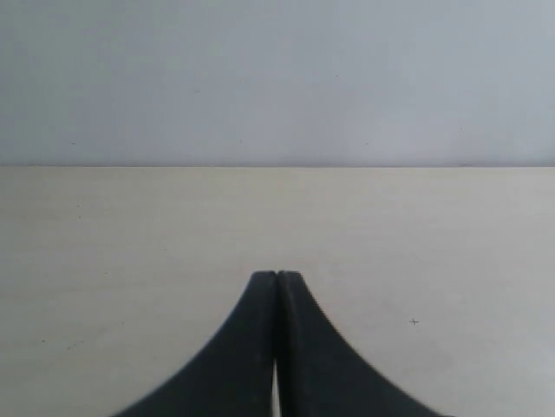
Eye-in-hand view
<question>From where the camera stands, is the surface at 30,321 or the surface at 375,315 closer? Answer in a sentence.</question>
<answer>Looking at the surface at 30,321 and the surface at 375,315, what sits nearer the lens is the surface at 30,321.</answer>
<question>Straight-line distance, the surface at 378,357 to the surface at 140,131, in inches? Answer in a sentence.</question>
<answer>From the surface at 378,357 to the surface at 140,131 it is 18.6 inches.</answer>
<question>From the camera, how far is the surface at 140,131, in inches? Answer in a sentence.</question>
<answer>From where the picture was taken, the surface at 140,131 is about 26.0 inches away.</answer>
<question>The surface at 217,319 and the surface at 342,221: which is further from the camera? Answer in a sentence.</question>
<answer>Comparing the surface at 217,319 with the surface at 342,221, the object at greater depth is the surface at 342,221.</answer>
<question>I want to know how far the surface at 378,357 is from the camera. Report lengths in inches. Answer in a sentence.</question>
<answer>The surface at 378,357 has a depth from the camera of 15.4 inches.</answer>
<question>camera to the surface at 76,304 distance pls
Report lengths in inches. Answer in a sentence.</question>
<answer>The surface at 76,304 has a depth from the camera of 15.7 inches.</answer>
